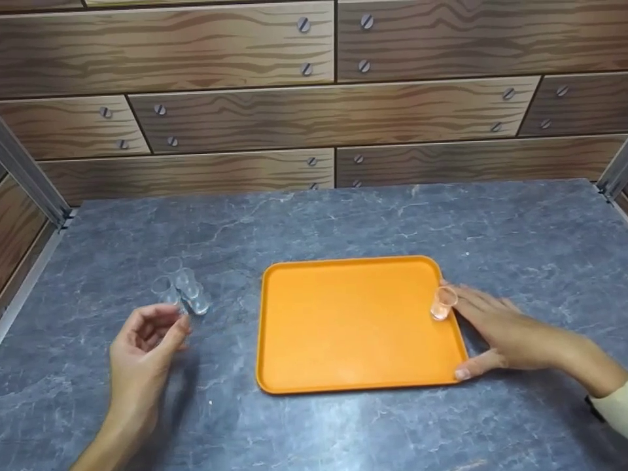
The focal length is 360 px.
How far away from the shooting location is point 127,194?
77.4cm

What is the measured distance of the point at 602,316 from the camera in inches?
21.79

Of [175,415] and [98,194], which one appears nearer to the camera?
[175,415]

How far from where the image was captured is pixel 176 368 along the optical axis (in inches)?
21.02

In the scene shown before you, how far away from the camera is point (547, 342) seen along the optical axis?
43.2 cm

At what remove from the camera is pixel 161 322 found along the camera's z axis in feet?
1.545

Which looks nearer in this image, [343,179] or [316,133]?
[316,133]

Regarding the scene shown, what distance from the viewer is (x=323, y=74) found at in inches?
22.87

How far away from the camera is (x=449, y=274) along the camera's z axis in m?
0.618

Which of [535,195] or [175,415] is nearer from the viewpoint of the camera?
[175,415]

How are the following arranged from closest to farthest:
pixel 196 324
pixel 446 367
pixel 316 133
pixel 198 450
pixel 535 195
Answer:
pixel 198 450 → pixel 446 367 → pixel 196 324 → pixel 316 133 → pixel 535 195

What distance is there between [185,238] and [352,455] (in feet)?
1.540

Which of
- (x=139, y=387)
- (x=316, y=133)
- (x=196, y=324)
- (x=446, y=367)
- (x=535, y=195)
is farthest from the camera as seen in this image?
(x=535, y=195)

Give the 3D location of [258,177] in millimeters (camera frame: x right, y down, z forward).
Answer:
(-117, -122, 745)

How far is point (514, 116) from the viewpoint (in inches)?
25.50

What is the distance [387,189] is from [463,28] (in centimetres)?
32.1

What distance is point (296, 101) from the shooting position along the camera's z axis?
0.616 meters

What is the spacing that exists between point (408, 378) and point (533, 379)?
0.176 m

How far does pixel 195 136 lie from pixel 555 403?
0.710m

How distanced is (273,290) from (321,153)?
0.285 metres

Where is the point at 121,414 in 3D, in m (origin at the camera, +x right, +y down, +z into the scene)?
(-0.199, 0.185, 0.376)

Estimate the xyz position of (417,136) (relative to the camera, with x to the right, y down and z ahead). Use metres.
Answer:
(0.199, -0.191, 0.677)

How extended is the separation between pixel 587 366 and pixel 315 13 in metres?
0.574
